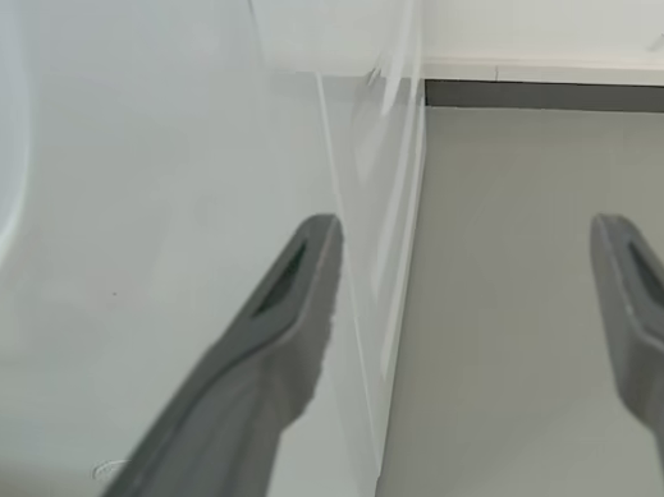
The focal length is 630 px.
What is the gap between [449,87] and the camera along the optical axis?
830mm

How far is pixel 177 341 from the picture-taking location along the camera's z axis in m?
0.31

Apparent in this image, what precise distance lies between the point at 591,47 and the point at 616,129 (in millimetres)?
114

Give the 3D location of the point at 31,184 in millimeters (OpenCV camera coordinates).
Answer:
(-105, -24, 246)

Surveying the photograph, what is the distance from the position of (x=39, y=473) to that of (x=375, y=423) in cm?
21.3

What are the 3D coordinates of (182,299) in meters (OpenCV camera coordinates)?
(-0.061, 0.021, 0.284)

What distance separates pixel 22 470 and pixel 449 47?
63.0cm

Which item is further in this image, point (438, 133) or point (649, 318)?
point (438, 133)

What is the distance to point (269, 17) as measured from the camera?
7.55 inches

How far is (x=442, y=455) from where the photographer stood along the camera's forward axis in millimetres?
520

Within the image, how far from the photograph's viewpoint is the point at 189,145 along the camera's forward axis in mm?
219

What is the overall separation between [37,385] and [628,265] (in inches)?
13.23

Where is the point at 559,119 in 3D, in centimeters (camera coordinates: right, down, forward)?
(30.5, -17.5, 80.7)

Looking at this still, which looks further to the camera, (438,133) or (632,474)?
(438,133)

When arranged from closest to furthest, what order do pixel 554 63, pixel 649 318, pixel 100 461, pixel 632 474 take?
pixel 649 318, pixel 100 461, pixel 632 474, pixel 554 63

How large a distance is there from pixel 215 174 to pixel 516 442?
1.290 ft

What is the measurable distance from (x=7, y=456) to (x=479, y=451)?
0.33m

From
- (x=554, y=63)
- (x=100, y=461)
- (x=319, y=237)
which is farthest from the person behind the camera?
(x=554, y=63)

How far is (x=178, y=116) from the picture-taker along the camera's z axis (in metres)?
0.21

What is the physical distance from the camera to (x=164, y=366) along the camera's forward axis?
1.069ft

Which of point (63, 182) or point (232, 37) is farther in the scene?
point (63, 182)

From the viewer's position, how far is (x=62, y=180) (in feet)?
0.80

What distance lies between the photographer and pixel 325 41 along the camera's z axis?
257 millimetres
